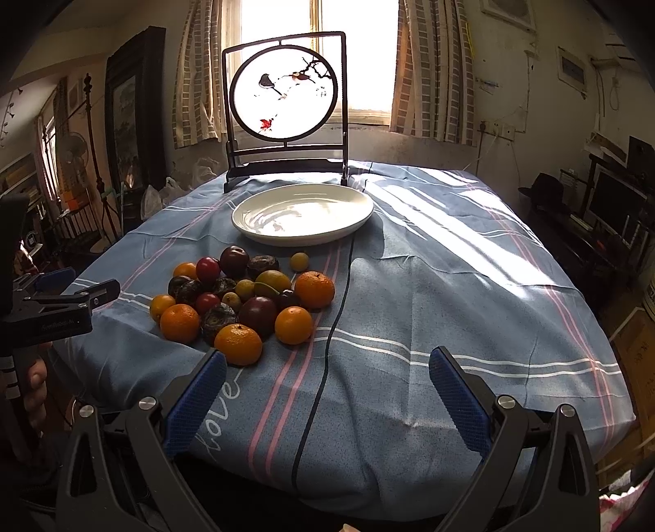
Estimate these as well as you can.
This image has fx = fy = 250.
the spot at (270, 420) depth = 16.2 centimeters.
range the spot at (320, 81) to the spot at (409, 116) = 64.4 centimeters.
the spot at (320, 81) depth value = 52.7 centimeters.
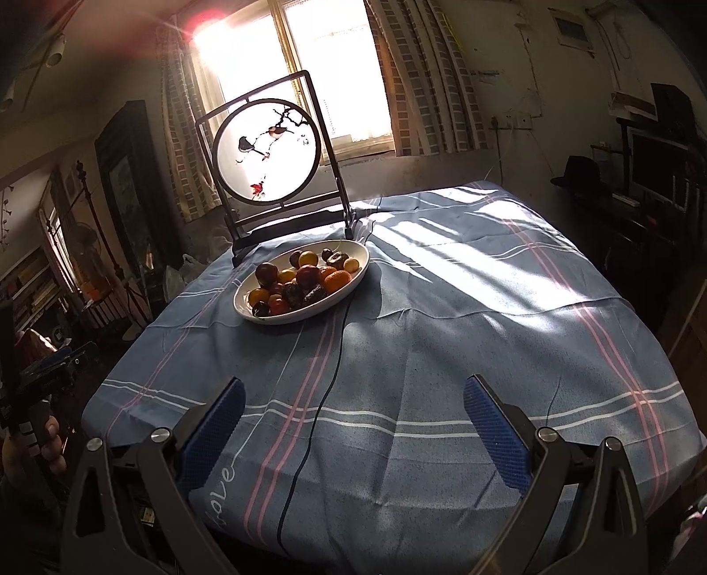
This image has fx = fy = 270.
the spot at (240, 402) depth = 10.3 centimeters.
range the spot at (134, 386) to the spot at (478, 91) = 161.4 centimeters.
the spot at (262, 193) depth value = 67.2 centimeters.
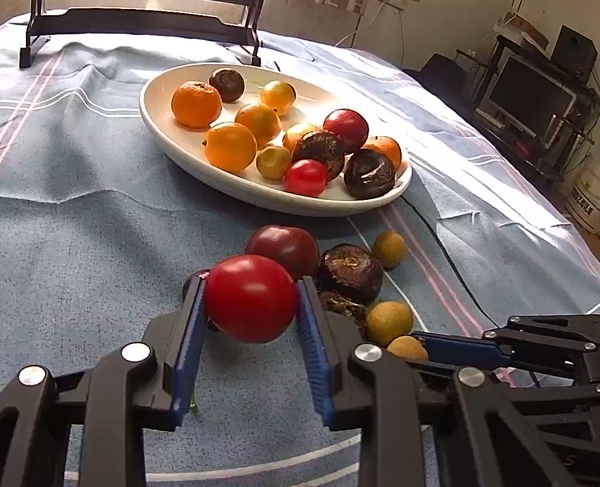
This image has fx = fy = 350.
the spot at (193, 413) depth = 13.4 centimeters.
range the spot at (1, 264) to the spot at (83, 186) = 7.6 centimeters.
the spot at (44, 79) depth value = 27.4 centimeters.
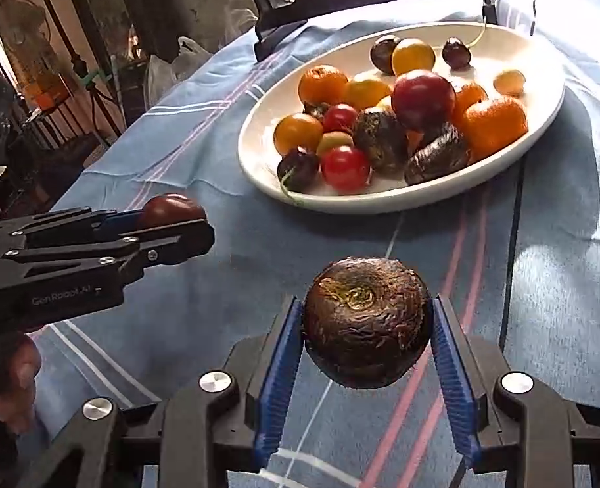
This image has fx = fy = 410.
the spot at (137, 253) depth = 17.5 centimeters.
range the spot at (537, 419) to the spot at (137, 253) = 16.6 centimeters.
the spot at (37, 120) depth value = 267.5 centimeters.
